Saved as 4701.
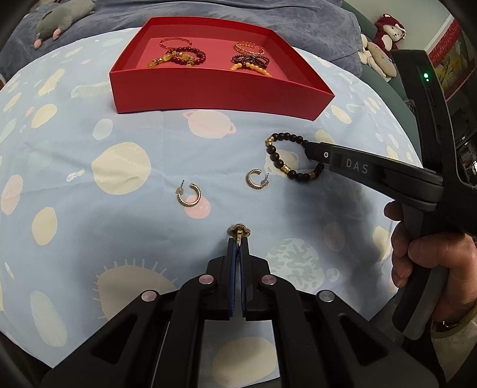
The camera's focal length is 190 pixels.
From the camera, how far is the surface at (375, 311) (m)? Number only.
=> 0.135
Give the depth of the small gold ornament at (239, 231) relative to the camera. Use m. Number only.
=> 0.131
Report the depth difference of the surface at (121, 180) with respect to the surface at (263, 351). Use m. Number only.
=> 0.025
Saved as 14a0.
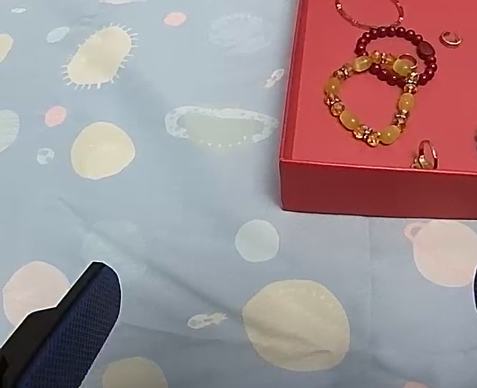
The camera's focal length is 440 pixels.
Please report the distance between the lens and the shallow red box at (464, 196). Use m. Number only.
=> 0.209
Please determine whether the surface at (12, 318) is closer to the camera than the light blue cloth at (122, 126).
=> Yes
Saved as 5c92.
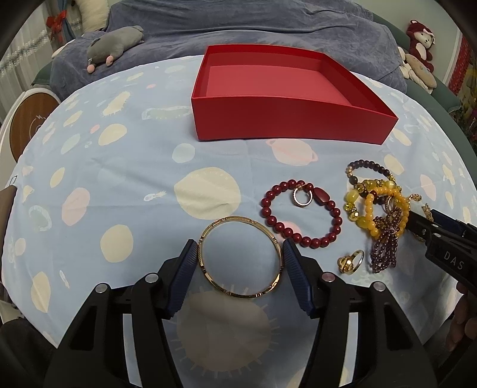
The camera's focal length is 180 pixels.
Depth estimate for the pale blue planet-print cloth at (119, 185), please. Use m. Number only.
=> 0.150
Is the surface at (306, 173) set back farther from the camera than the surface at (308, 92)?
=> No
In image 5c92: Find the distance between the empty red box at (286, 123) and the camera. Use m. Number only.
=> 0.168
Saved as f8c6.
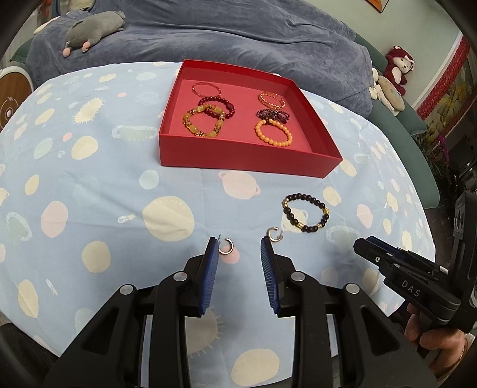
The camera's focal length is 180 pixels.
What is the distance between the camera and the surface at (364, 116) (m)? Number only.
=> 0.983
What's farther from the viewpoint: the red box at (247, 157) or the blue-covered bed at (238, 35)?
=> blue-covered bed
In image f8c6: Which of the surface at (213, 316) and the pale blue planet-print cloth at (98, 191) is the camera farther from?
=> pale blue planet-print cloth at (98, 191)
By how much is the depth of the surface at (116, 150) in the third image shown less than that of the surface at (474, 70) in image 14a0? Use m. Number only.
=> 0.113
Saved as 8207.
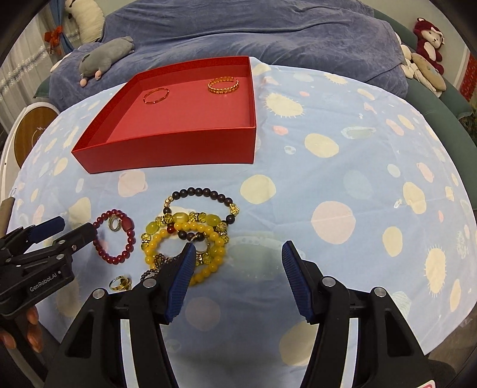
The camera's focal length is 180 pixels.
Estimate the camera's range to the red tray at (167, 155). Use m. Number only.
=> 0.186
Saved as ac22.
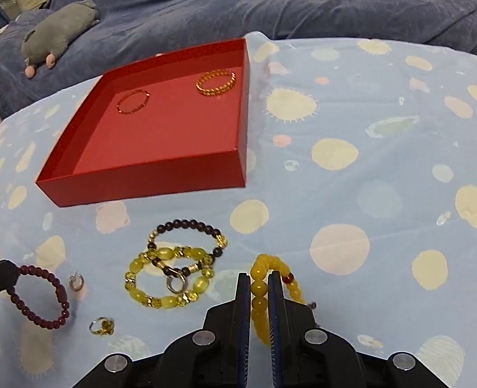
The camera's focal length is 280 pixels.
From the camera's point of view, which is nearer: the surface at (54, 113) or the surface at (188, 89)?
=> surface at (188, 89)
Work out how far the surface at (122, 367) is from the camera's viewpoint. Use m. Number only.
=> 0.063
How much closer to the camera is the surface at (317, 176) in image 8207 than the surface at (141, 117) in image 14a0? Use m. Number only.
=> 0.109
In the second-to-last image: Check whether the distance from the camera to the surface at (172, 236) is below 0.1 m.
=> No
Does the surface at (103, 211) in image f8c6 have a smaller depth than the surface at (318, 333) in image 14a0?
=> Yes
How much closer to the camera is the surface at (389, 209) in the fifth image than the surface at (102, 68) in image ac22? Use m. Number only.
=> 0.733
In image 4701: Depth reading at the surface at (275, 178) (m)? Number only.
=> 0.165
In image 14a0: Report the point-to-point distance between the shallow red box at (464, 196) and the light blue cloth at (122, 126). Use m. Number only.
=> 0.222
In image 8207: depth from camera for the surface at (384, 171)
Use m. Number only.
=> 0.190
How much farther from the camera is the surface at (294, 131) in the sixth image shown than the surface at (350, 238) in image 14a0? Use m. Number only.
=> 0.064
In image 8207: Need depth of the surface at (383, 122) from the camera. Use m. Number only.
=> 0.248
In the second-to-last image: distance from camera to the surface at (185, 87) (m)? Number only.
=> 0.305
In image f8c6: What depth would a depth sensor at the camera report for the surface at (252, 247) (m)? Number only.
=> 0.186
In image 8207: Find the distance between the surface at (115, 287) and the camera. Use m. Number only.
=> 0.132
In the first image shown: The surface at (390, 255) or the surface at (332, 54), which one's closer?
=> surface at (390, 255)
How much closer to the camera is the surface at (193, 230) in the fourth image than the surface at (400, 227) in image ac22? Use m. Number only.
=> 0.035
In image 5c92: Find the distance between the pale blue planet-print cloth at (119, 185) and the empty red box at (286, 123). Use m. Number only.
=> 0.174
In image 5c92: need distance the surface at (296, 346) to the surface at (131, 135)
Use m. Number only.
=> 0.262
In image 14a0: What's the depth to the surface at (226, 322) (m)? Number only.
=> 0.222
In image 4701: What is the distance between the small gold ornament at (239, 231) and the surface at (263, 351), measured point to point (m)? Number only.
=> 0.096
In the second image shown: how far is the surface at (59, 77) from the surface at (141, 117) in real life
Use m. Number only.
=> 0.096
